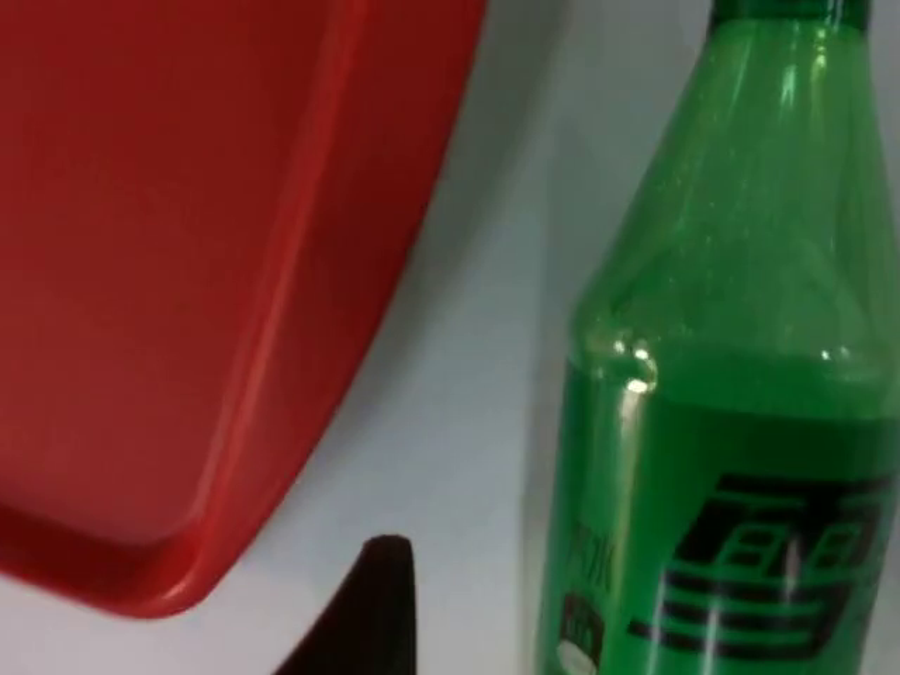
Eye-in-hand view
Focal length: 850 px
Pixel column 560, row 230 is 0.0 centimetres above the table.
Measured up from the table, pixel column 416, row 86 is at 2.3 centimetres.
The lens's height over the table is 18.8 centimetres.
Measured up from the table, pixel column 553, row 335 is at 0.0 centimetres.
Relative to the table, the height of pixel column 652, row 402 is 5.7 centimetres.
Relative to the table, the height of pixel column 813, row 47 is 3.9 centimetres.
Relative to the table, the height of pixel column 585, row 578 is 5.2 centimetres.
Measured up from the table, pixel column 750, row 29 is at 3.8 centimetres.
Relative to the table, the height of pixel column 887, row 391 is 5.1 centimetres.
